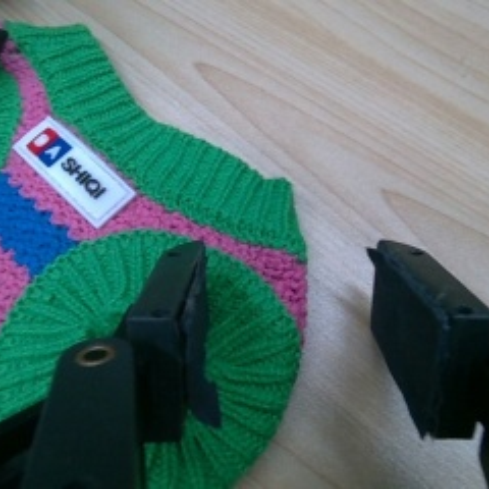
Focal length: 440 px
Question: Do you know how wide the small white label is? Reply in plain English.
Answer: Looks like 13 millimeters.

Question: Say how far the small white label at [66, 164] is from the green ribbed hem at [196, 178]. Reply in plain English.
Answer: Around 33 millimeters, point to point.

